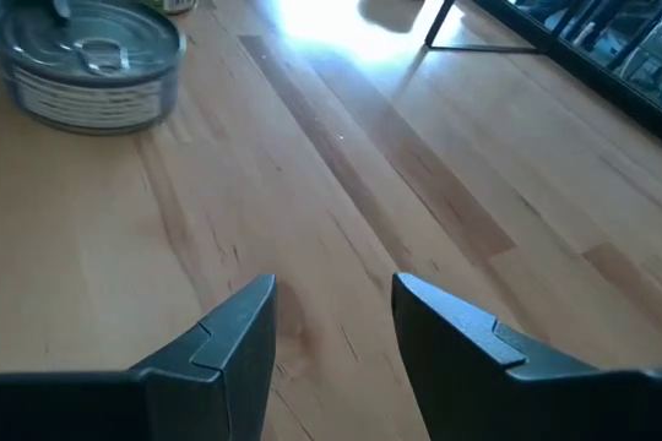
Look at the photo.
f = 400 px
Question: If the gripper moves right in the camera's view, relative to the pull-tab lid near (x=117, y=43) is it heading away from it or toward it?
Answer: away from it

Question: Would the pull-tab lid be in the half of this photo touching the neighbouring image if the neighbour went on the right?
Answer: no

